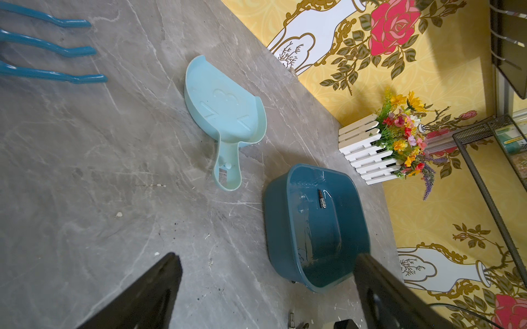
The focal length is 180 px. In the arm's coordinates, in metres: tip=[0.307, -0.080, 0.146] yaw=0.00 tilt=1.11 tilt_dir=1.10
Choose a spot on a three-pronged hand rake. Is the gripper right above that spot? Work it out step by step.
Three-pronged hand rake: pixel (57, 51)
Going straight down, the gripper lands at: (170, 259)
Gap right in the image: about -0.141 m
Gap up in the image: about 0.168 m
Image right, in the arm's axes = (cos(yaw), sin(yaw)) = (cos(0.00), sin(0.00)) = (1.000, 0.000)
Image up, in the arm's axes = (-sin(yaw), cos(yaw)) = (0.000, 1.000)
Move = gap right * image right + gap up * image up = -0.141 * (1.000, 0.000) + 0.168 * (0.000, 1.000) = (-0.141, 0.168) m
Goal = tip + move = (0.307, -0.080) + (-0.141, 0.168) = (0.166, 0.088) m
Length of the move = sqrt((-0.141)^2 + 0.168^2) = 0.219 m
Lined up (within 0.02 m)? 0.219 >= 0.02, so no
